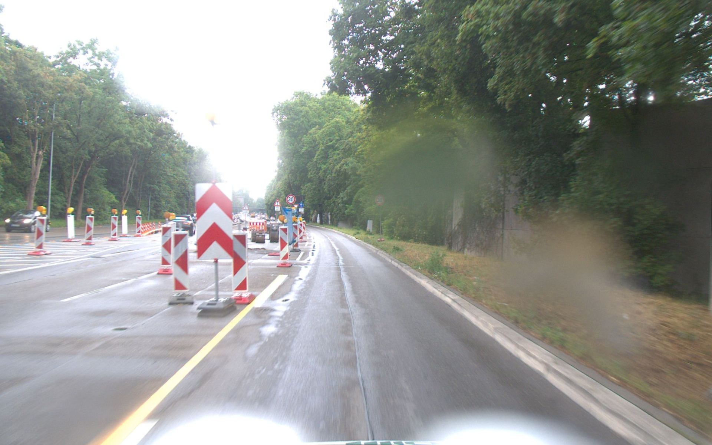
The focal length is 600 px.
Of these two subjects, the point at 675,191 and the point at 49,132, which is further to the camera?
the point at 49,132

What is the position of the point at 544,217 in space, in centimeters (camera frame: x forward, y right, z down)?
(1785, 544, -3)

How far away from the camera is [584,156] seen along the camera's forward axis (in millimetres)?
13943

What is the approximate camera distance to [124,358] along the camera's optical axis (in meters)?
6.57

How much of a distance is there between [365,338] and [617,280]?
8100 millimetres

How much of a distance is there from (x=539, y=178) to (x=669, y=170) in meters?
3.77

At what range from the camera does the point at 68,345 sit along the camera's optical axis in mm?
7234

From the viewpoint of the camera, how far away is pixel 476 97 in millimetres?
19731

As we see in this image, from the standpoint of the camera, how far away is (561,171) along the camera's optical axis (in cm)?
1689

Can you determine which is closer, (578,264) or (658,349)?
(658,349)

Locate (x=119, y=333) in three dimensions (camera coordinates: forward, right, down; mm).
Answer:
(7974, -3226, 1454)

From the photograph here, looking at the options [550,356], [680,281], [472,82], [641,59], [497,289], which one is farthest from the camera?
[472,82]

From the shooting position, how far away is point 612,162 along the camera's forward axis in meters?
12.6

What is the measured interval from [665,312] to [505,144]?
36.3 ft

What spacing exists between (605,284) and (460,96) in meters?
7.67

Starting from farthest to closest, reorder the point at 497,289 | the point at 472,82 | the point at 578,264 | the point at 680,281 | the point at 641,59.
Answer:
the point at 472,82, the point at 578,264, the point at 680,281, the point at 497,289, the point at 641,59

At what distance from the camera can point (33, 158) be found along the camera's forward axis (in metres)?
48.2

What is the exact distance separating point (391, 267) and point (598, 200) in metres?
8.70

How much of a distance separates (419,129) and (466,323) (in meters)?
20.7

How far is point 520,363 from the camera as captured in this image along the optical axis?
6.82 m

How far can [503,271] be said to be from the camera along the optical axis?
15.4 meters

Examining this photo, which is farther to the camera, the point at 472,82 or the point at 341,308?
the point at 472,82

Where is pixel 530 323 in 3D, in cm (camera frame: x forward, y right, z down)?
(813, 230, 135)
